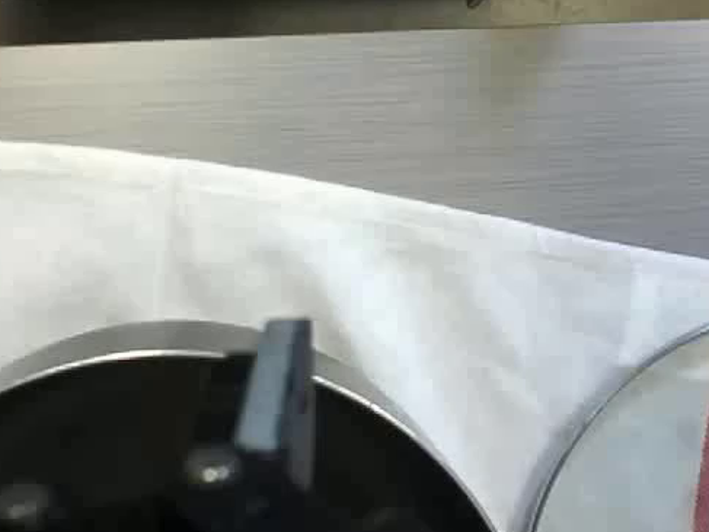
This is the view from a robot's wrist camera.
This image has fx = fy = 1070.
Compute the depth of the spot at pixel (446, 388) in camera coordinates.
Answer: 0.461 metres.
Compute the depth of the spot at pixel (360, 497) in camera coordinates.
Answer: 0.378 metres.
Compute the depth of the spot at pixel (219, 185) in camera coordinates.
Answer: 0.449 metres.
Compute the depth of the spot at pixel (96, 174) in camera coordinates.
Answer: 0.445 metres.
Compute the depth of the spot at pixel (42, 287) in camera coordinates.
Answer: 0.447 metres.
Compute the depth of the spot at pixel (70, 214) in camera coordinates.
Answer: 0.446 metres.
